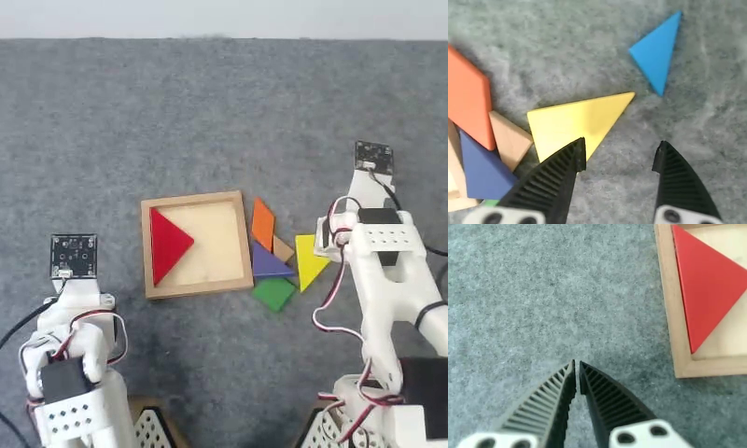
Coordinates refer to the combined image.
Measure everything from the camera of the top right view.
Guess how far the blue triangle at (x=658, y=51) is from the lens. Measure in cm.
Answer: 12.3
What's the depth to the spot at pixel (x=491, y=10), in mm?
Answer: 134
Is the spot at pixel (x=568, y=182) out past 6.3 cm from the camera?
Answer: Yep
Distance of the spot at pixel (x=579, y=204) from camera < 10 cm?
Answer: Nope
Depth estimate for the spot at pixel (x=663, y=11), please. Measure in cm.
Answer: 12.4
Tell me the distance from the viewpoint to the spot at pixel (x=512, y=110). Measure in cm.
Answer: 14.6
